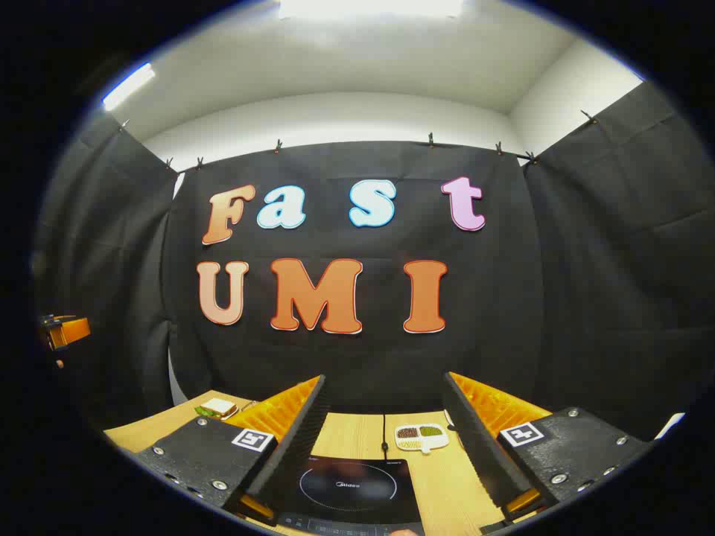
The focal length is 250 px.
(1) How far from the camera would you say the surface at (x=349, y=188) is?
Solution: 99 centimeters
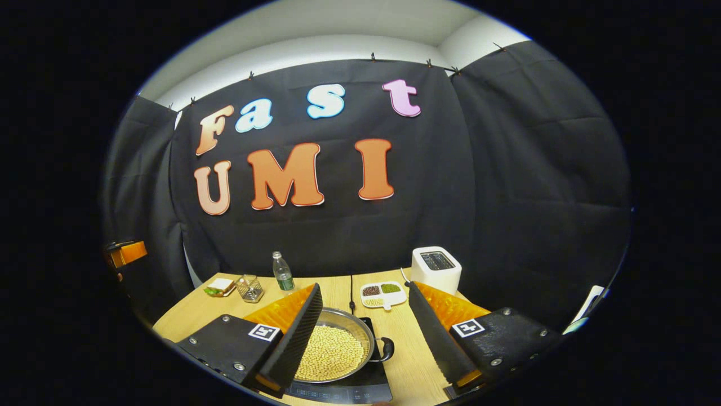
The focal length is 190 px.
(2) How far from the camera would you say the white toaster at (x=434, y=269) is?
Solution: 46 centimeters
